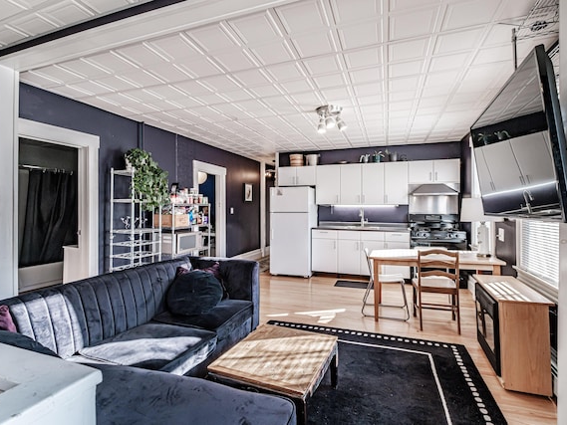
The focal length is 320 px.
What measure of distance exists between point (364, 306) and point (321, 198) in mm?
2642

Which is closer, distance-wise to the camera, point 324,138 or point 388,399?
point 388,399

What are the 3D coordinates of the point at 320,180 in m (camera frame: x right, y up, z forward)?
(0.72, 0.62, 6.27)

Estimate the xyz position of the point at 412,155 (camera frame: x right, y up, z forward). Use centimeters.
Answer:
(241, 107, 609)

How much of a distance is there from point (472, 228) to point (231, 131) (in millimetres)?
4249

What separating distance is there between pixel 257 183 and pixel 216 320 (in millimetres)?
5993

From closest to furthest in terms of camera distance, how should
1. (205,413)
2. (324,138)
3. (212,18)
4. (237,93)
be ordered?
(205,413) < (212,18) < (237,93) < (324,138)

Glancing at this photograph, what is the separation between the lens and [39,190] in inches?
204

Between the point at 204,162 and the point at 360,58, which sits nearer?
the point at 360,58

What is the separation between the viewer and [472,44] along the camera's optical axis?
8.00 ft

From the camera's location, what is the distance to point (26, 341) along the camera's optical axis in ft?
4.68

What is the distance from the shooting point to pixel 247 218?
25.4ft

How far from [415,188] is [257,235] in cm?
407

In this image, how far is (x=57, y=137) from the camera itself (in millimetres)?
3390

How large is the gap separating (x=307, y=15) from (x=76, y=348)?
8.61 ft

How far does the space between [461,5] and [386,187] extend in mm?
4096

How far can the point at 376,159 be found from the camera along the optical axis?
6.03m

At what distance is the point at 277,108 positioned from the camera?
3.88 m

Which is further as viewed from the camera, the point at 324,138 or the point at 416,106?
the point at 324,138

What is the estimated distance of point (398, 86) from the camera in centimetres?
322

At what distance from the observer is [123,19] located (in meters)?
2.03

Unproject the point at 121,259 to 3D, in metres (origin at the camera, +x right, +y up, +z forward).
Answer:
(-2.19, -0.63, 4.21)

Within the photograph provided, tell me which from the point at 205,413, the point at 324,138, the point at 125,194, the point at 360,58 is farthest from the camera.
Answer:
the point at 324,138
